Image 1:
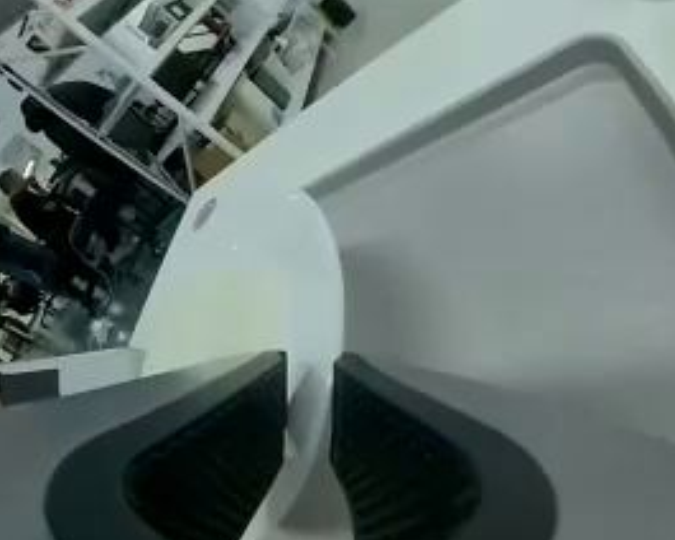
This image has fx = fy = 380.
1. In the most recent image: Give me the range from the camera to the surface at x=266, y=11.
approximately 200.0 centimeters
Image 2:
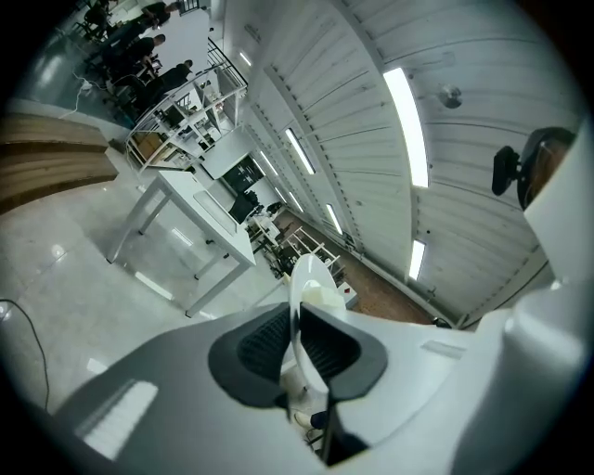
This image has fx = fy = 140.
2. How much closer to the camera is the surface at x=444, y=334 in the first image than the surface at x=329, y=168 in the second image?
249.6 centimeters
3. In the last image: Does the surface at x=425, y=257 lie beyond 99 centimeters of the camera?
yes
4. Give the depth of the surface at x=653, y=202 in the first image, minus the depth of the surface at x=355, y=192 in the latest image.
-252.3 centimeters
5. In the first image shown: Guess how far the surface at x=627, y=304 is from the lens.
approximately 10.5 centimeters
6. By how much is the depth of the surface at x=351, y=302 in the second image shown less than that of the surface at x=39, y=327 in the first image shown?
141.0 centimeters
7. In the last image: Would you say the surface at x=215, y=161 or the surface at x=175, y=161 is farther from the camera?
the surface at x=215, y=161
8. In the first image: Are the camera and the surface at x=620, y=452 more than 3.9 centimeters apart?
yes
